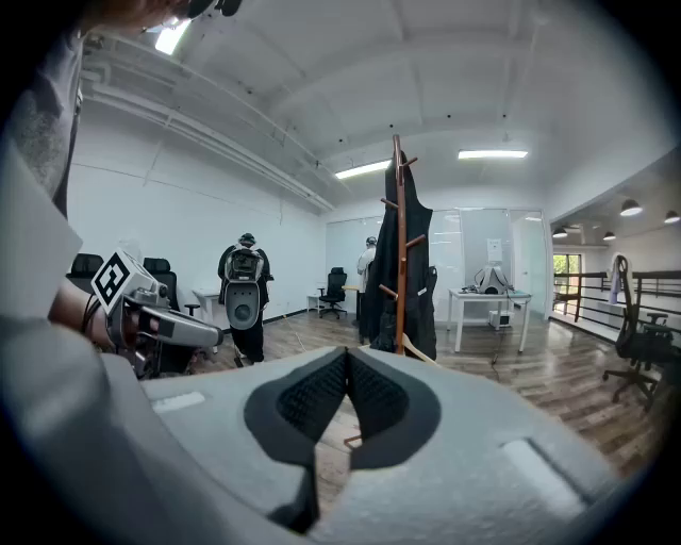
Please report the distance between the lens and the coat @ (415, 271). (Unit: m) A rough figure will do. 0.7 metres
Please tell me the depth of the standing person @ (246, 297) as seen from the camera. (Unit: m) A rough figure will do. 1.5 metres
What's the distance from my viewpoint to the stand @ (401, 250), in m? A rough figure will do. 0.7 metres
